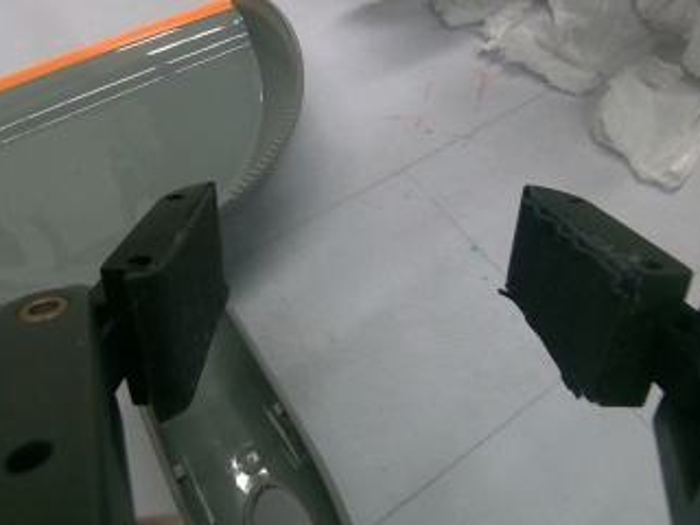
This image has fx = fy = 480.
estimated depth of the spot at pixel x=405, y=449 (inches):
5
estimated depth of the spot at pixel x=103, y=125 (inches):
8
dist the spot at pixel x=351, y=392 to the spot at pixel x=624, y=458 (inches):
3
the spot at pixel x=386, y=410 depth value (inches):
6
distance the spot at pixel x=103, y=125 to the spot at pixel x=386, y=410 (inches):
6
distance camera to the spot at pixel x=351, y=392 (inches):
6
